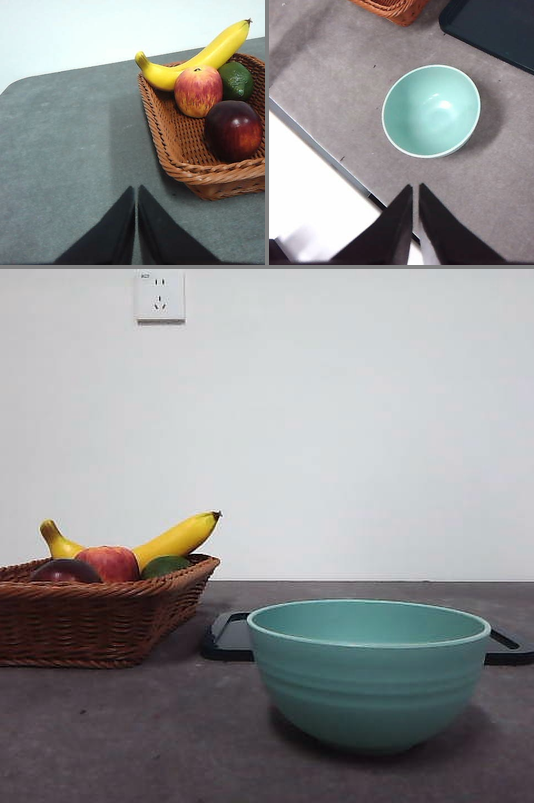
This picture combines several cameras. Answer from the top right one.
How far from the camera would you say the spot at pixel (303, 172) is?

It's roughly 398mm from the lens.

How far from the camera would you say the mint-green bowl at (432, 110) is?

It's roughly 356mm from the lens.

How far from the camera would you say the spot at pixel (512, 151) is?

It's roughly 305mm from the lens.

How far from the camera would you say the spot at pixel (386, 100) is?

It's roughly 330mm from the lens.

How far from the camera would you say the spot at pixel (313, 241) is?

It's roughly 355mm from the lens.

